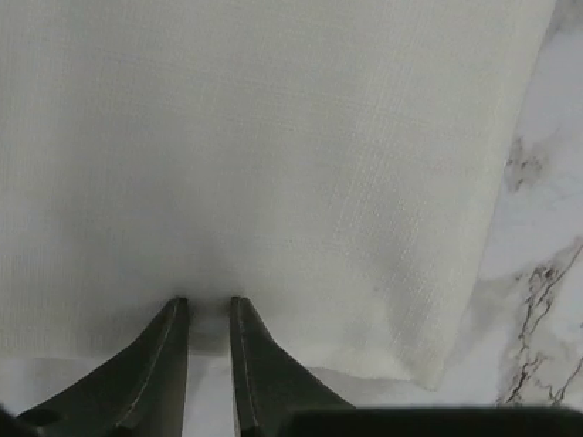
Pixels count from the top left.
The distance from the camera to pixel (290,65) is 13 centimeters.
The estimated depth of pixel (338,121) from the camera is 14 centimeters.
Pixel (417,355) appears at a camera distance of 18 centimeters.
